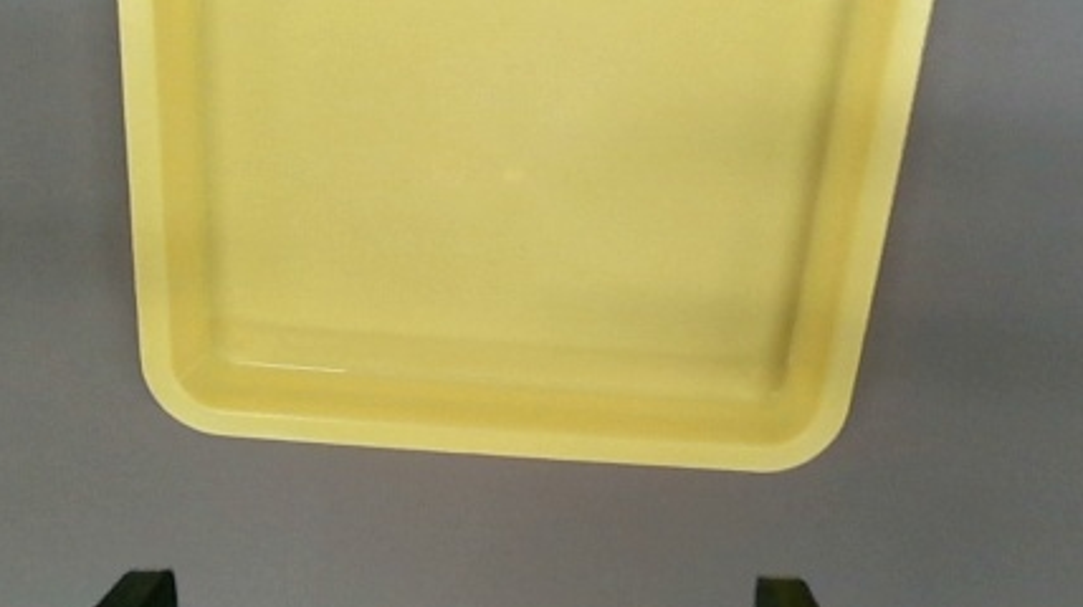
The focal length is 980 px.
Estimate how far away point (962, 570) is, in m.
0.523
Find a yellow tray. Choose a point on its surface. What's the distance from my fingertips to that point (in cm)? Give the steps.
Where the fingertips would meet: pixel (478, 600), depth ≈ 16.4 cm
Yellow tray: pixel (517, 158), depth ≈ 44.9 cm
Ahead = object depth − fingertip depth = 44.9 − 16.4 = 28.5 cm
Right of the fingertips ≈ -0.1 cm
Down from the fingertips ≈ -9.9 cm
Straight-line distance = √(ahead² + right² + down²) = √(28.5² + (-0.1)² + (-9.9)²) = 30.2 cm
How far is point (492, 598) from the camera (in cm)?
53.0
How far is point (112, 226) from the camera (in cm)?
46.0
